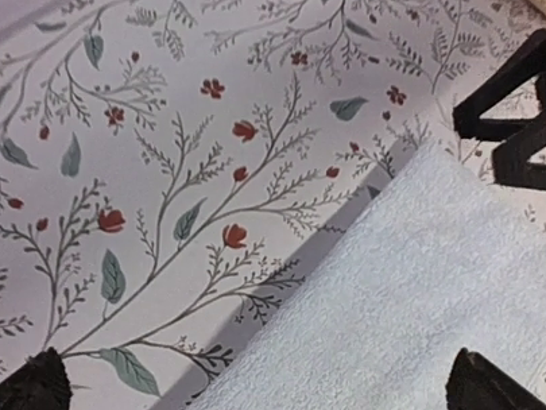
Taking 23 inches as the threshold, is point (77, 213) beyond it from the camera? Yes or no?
No
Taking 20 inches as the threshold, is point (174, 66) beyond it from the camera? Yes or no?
No
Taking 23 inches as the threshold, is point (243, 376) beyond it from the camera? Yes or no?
No
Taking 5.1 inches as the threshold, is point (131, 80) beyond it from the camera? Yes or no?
Yes
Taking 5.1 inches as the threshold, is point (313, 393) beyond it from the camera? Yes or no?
Yes
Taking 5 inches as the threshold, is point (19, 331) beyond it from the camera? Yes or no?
Yes
